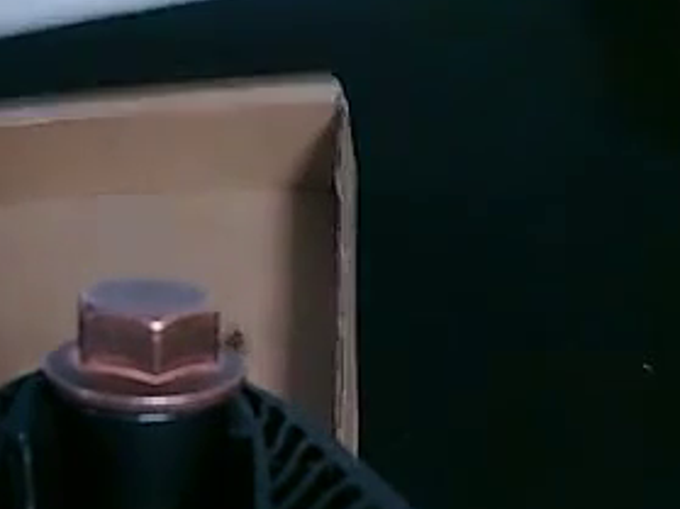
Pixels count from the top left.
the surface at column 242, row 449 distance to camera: 12 cm.
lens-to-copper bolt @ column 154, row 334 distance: 12 cm.
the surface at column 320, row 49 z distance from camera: 38 cm.
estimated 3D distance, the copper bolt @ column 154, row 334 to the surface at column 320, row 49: 28 cm.
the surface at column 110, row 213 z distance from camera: 36 cm.
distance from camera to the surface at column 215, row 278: 34 cm.
